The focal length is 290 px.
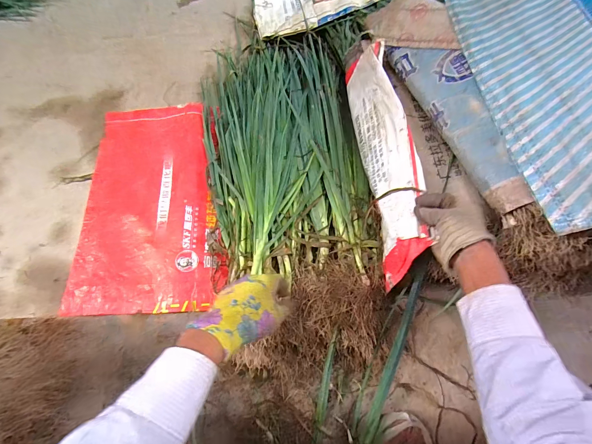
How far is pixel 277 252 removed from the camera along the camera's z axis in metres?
0.55

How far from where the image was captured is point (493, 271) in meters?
0.36

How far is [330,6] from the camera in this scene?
2.766ft

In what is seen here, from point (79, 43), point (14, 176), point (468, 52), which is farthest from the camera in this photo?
point (79, 43)

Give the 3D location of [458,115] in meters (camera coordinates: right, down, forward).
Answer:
(0.283, -0.186, 0.506)

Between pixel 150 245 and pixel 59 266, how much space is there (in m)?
0.22

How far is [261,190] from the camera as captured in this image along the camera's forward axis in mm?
584

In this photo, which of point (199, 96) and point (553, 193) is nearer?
point (553, 193)

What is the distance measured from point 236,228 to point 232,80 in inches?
18.45

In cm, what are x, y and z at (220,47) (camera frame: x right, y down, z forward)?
(-24.1, -56.1, 93.3)

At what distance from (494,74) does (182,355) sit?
61.8 cm

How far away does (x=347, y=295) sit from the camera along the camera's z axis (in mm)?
535

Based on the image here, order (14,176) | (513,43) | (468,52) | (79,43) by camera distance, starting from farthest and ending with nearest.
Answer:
(79,43) → (14,176) → (468,52) → (513,43)

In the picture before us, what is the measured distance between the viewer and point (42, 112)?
813 millimetres

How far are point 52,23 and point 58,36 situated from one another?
0.08m

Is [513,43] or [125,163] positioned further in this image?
[125,163]

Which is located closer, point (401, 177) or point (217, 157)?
point (401, 177)

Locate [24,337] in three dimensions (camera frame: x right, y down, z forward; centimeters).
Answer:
(-45.5, 19.3, 48.8)

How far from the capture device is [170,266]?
0.64 meters

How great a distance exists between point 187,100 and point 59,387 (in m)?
0.73

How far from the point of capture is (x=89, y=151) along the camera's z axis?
0.77 meters

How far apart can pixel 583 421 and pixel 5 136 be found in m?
1.22

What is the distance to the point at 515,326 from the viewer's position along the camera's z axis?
0.32m
